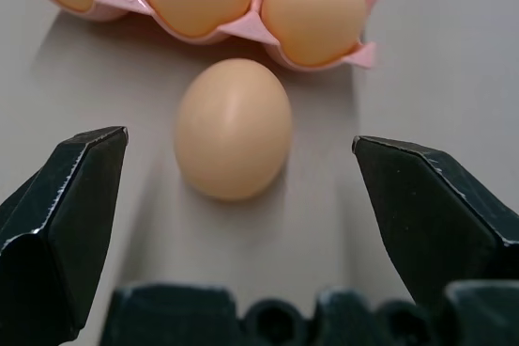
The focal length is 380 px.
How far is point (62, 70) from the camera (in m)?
0.152
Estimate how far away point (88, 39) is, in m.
0.161
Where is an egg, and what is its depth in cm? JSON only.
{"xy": [234, 119], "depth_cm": 11.0}
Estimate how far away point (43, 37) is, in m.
0.159
